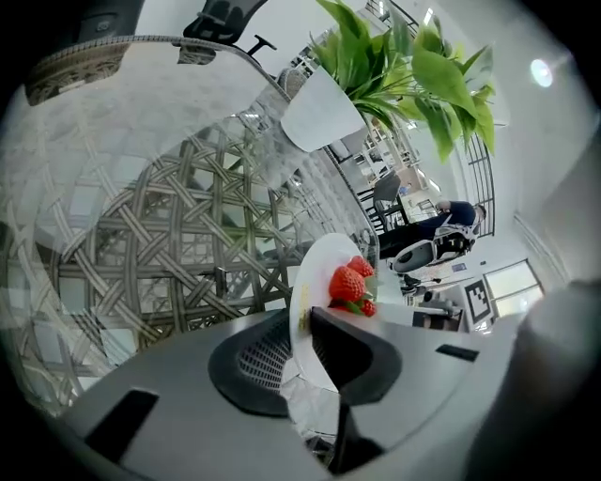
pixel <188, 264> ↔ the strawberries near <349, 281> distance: 126mm
